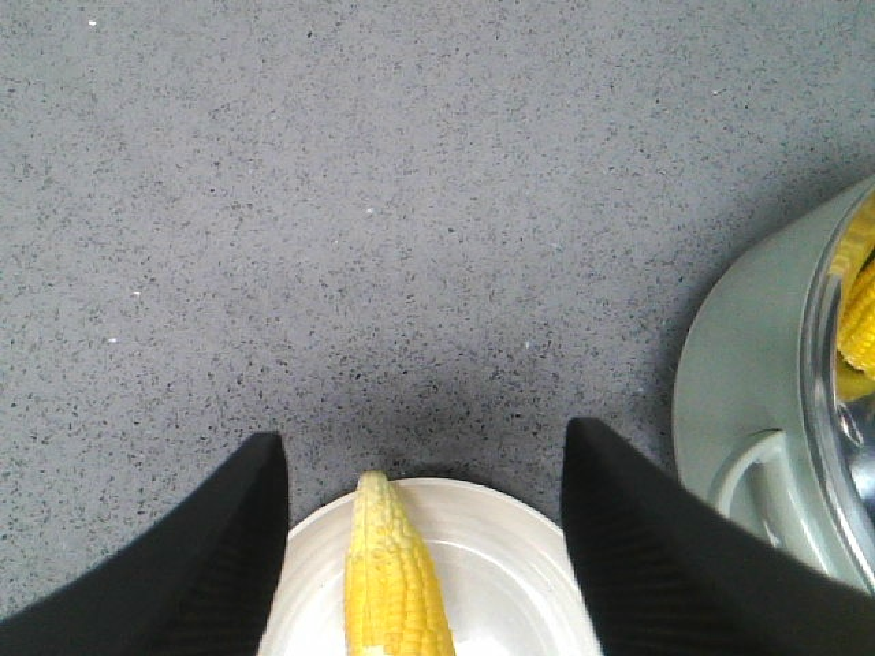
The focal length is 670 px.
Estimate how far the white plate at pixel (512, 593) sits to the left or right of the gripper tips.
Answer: My estimate is 4.7cm right.
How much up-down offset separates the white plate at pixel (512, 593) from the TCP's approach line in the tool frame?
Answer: 18.0cm down.
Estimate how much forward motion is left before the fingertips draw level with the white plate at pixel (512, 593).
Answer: Roughly 15.1cm ahead of the tips.
